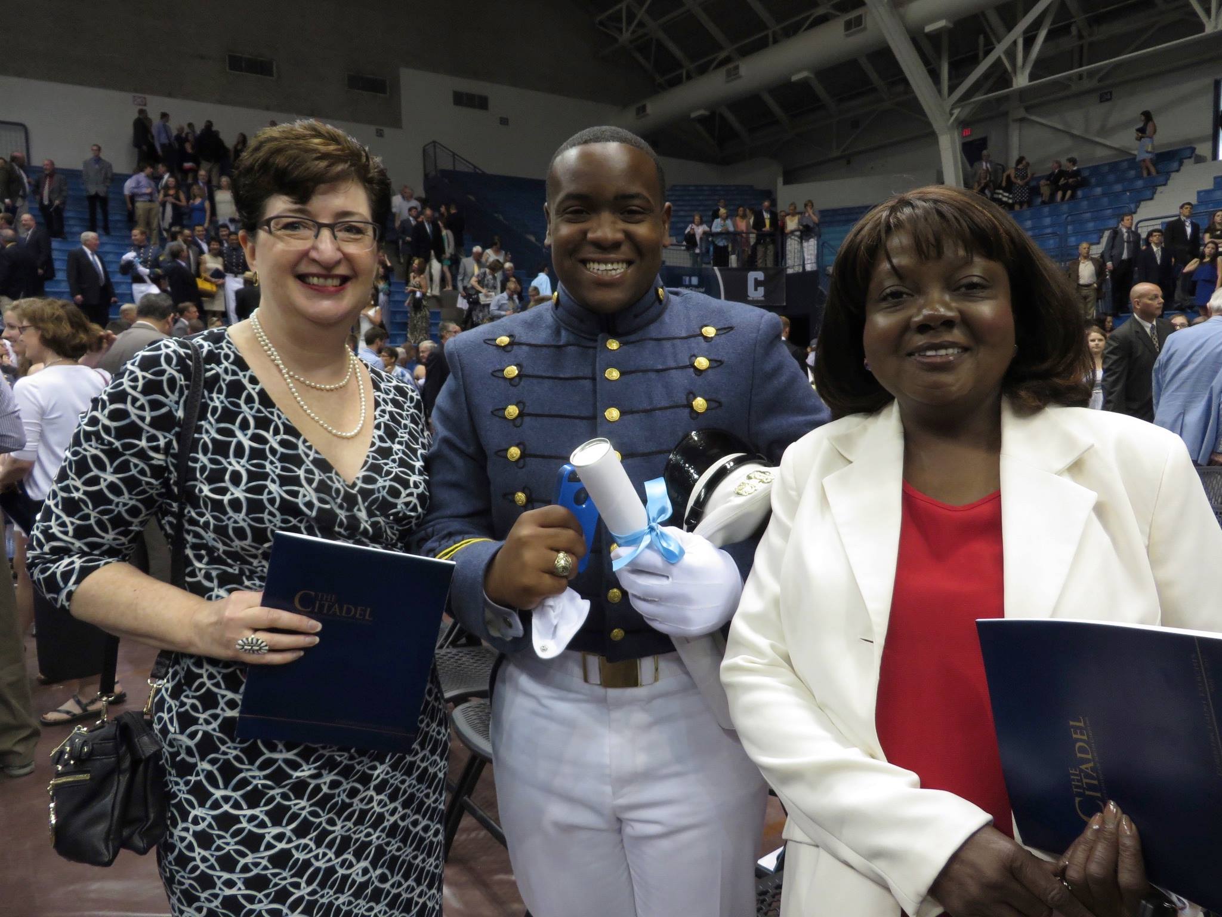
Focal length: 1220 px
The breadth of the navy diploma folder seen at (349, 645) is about 0.22 metres.
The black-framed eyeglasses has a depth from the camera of 1.40 metres.
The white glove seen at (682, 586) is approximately 0.11 metres in width.
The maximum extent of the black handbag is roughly 0.59 metres.
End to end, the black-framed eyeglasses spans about 0.14 metres.
